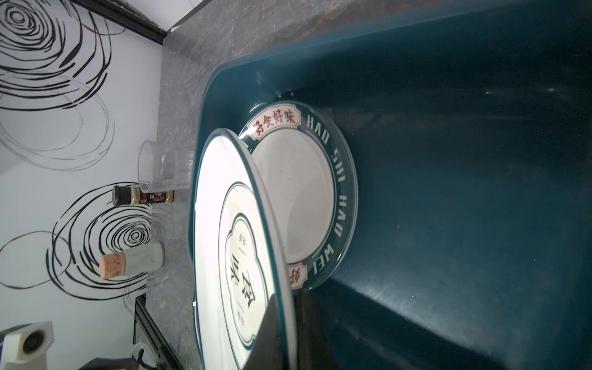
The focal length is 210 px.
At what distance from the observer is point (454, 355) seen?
0.153 m

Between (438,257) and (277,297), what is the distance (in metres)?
0.151

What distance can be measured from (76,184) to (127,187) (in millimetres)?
212

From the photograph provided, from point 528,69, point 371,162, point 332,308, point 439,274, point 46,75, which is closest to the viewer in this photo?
point 528,69

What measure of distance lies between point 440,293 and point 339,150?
0.430ft

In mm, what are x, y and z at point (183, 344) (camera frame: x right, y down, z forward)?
(-226, 322, 442)

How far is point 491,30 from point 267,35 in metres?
0.266

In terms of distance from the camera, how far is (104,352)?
60.0 cm

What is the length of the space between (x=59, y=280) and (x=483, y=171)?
32.72 inches

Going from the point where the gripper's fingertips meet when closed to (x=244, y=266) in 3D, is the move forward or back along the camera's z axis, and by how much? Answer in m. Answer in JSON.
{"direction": "forward", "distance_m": 0.060}

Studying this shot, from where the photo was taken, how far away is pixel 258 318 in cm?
13.1

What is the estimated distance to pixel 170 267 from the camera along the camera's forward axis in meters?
0.492

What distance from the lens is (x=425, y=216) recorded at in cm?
16.8

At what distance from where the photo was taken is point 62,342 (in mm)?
530

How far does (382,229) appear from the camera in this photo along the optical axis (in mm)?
189

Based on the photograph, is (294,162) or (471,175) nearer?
(471,175)

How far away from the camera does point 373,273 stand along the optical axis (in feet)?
0.634

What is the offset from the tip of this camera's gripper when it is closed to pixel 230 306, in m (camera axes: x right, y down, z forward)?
(-0.051, 0.051, 0.089)

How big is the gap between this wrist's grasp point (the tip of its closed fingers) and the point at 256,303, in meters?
0.051

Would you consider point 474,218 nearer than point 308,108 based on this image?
Yes

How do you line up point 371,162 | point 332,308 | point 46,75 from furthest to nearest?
point 46,75, point 332,308, point 371,162

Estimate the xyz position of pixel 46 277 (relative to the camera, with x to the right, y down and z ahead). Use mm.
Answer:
(-582, 213, 497)

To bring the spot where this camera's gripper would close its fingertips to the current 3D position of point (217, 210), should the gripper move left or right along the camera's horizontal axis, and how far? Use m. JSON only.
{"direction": "left", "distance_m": 0.069}

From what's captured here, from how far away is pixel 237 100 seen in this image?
0.282 meters

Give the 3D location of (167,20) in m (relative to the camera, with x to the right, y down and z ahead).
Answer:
(-0.325, -0.410, 0.556)

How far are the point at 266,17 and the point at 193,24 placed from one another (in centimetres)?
25.2

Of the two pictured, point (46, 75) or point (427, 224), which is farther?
point (46, 75)
